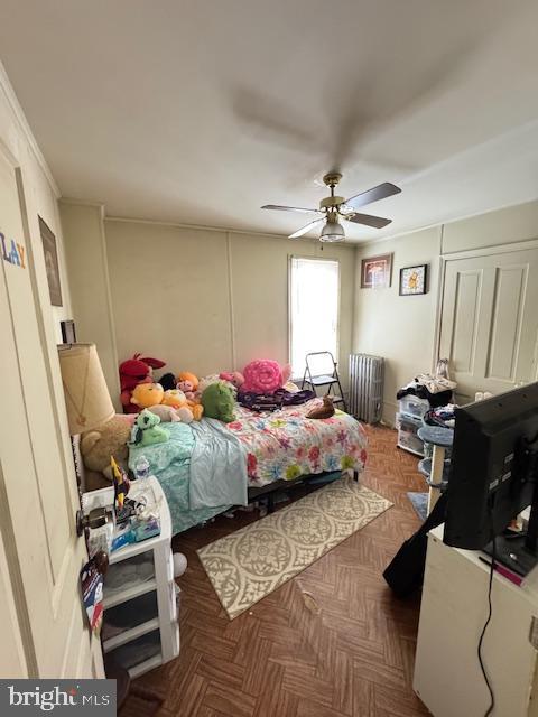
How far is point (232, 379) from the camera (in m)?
3.350
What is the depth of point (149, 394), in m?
2.646
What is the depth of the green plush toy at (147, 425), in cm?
212.9
